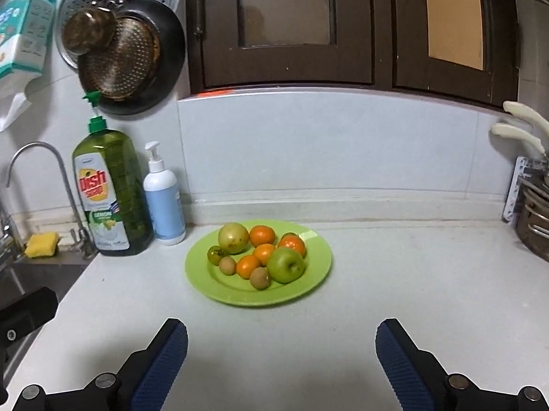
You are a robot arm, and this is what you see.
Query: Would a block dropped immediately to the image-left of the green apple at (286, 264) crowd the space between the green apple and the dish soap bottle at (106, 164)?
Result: yes
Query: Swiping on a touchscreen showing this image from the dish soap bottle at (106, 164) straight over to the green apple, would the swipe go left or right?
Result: right
